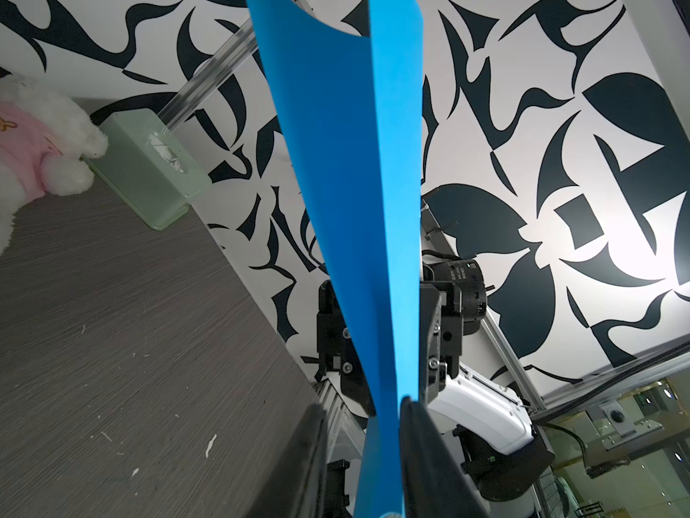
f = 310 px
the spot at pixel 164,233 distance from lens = 25.8 inches
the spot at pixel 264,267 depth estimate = 32.6 inches
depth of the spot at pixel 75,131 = 19.0 inches
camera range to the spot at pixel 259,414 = 25.2 inches
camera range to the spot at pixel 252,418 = 24.5 inches
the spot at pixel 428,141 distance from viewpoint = 26.1 inches
